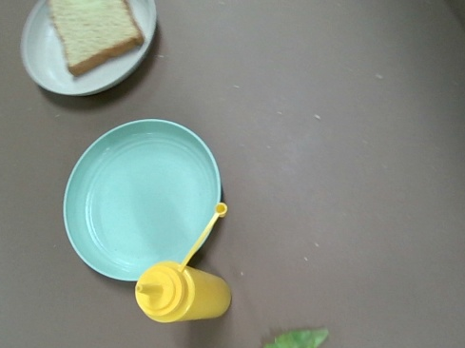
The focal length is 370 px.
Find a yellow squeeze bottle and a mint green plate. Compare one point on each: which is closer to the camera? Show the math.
Yellow squeeze bottle: pixel (173, 292), depth ≈ 27.1 cm
Mint green plate: pixel (144, 190), depth ≈ 45.4 cm
Compare the depths: 27.1 < 45.4
Closer: yellow squeeze bottle
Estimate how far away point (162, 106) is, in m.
0.49
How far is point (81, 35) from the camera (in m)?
0.50
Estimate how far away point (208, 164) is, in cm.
43.5
